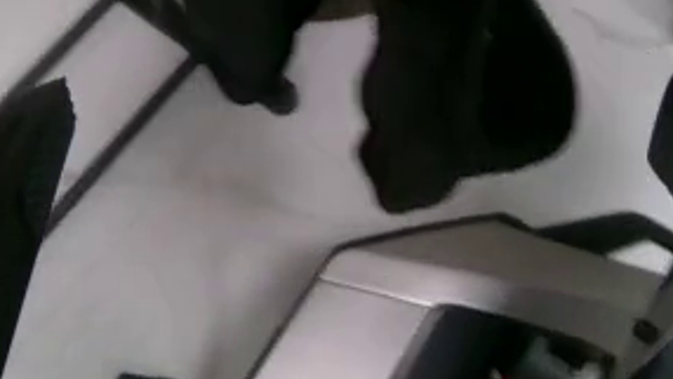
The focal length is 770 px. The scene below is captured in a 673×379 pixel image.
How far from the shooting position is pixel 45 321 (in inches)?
33.20

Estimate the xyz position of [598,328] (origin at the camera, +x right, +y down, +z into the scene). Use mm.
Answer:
(214, 112, 643)

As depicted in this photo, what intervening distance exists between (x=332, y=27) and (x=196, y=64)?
185 mm

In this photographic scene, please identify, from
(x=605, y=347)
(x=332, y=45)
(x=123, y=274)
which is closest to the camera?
(x=605, y=347)

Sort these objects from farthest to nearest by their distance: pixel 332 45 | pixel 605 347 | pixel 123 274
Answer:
1. pixel 332 45
2. pixel 123 274
3. pixel 605 347

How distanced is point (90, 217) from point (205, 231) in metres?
0.136

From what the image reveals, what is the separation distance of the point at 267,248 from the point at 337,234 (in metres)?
0.085

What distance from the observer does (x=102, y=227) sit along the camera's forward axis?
883 mm

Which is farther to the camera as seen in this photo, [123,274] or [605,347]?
[123,274]

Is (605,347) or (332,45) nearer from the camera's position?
(605,347)

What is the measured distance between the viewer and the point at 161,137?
36.37 inches

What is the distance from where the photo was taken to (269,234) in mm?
901

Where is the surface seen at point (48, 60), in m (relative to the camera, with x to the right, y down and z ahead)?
(-0.364, -0.163, 0.938)

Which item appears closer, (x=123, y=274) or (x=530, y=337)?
(x=530, y=337)

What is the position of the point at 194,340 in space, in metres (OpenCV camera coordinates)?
(-0.158, 0.165, 0.854)

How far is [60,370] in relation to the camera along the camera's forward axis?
2.719ft

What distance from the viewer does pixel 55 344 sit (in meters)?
0.836

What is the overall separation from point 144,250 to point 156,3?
301mm

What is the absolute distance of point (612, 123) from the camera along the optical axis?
98.3cm

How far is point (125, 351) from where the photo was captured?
84.2 cm

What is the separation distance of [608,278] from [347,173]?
0.355 m

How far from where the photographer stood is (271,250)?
89.5 cm

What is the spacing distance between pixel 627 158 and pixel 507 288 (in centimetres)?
41.4
